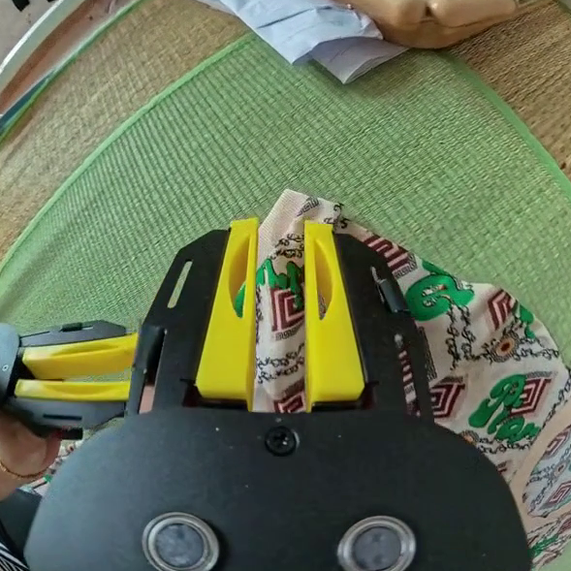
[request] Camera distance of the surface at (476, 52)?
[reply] It's 160 millimetres away.
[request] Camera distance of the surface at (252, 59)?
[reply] It's 199 millimetres away.
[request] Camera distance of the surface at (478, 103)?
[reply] It's 165 millimetres away.
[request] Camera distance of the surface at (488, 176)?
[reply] It's 168 millimetres away.
